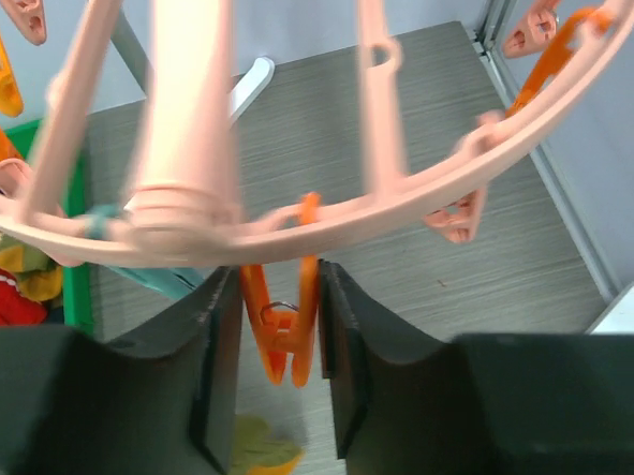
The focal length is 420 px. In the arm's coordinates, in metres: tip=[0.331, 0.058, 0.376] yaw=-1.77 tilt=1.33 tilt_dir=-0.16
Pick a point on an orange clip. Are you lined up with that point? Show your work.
Orange clip: at (277, 330)
Spot straight below the gripper: (342, 377)
Error right in the picture ≈ -0.001 m
Error up in the picture ≈ -0.022 m, after correcting for the viewing angle (in raw pixels, the point is above the landing spot)
Picture right, in the arm's axes = (cos(yaw), sin(yaw)) = (cos(-1.77), sin(-1.77)) = (-0.198, -0.980)
Picture up, in the arm's axes = (-sin(yaw), cos(yaw)) = (0.980, -0.198)
Move = error right * picture right + error up * picture up = -0.001 * (-0.198, -0.980) + (-0.022) * (0.980, -0.198) = (-0.021, 0.005) m
Target = tip + move = (0.331, 0.058) + (-0.021, 0.005) = (0.310, 0.063) m
Distance to move = sqrt((-0.021)^2 + 0.005^2) = 0.022 m
Lined up (within 0.02 m)? 0.022 >= 0.02, so no
